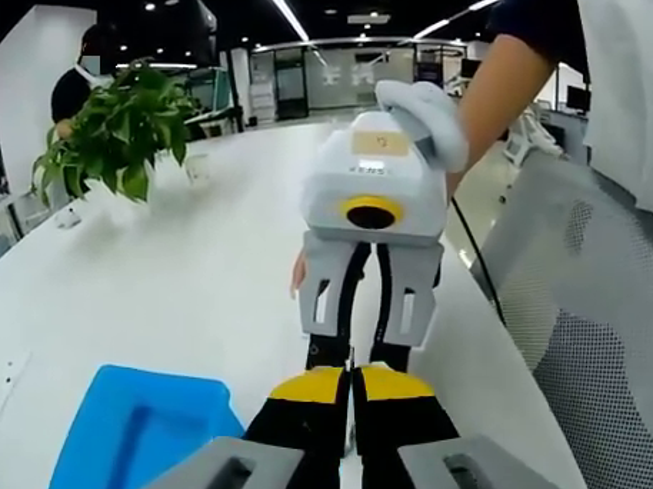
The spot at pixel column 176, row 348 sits 26.9 centimeters from the camera.
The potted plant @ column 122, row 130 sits 40.2 centimeters from the camera.
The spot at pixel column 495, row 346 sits 23.2 centimeters from the camera.
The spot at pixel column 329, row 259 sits 18.5 centimeters from the camera.
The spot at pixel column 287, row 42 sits 492.1 centimeters from the camera.
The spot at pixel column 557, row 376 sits 20.1 centimeters from the camera.
